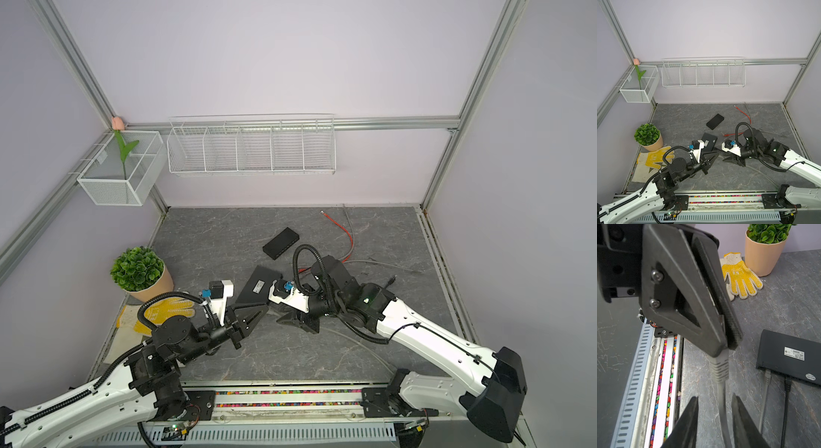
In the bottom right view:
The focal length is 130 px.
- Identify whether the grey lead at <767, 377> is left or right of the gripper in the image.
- right
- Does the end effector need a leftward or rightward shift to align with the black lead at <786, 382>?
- right
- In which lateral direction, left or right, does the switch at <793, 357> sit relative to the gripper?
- right
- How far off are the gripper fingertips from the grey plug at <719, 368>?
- 29 millimeters
